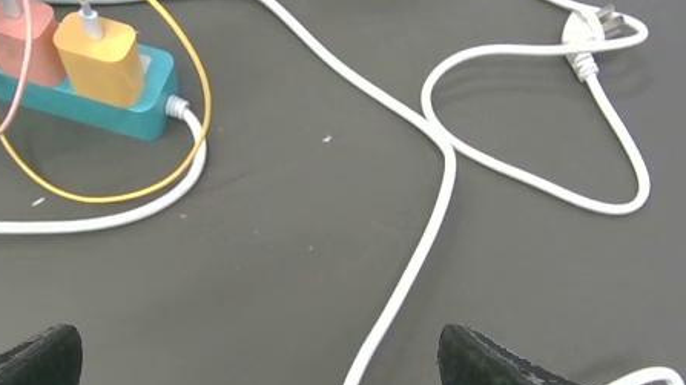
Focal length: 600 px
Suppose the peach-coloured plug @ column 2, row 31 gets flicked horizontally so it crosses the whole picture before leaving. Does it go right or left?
right
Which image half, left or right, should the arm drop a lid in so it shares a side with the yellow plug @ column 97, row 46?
left
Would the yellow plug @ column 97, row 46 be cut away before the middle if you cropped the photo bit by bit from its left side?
yes
